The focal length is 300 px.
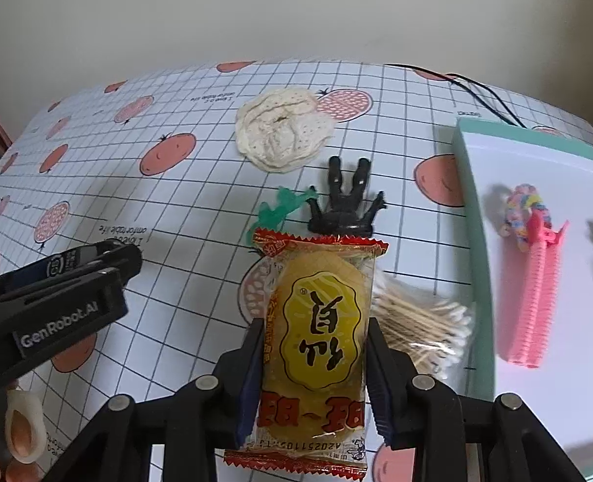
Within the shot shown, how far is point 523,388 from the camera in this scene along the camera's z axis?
0.13m

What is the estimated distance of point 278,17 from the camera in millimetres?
378

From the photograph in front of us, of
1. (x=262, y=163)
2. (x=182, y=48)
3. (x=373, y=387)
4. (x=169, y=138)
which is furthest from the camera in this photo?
(x=182, y=48)

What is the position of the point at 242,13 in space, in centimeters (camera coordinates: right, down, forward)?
(-9.2, -36.8, 38.0)

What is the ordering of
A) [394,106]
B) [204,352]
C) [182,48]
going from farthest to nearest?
[182,48]
[394,106]
[204,352]

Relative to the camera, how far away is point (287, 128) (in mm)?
235

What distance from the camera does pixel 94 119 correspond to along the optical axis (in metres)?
0.41

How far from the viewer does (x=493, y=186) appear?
216 mm

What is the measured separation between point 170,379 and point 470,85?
45.2 centimetres

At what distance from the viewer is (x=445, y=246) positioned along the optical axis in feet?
0.66

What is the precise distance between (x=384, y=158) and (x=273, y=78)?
0.21m

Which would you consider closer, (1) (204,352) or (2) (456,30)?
(1) (204,352)

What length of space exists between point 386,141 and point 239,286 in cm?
18.6

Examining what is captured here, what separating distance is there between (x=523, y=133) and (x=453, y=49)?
21.9 centimetres

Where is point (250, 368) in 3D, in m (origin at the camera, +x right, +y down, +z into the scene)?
(-0.015, 0.040, 0.087)

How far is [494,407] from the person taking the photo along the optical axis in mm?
62

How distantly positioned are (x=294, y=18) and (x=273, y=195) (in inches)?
13.12

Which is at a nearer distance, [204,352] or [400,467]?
[400,467]

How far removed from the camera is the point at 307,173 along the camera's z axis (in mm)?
255

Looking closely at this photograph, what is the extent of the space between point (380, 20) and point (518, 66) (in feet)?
0.74

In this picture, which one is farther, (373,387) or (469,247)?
(469,247)

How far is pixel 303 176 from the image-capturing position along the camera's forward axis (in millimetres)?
254

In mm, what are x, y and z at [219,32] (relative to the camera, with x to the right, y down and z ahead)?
(-138, -360, 416)
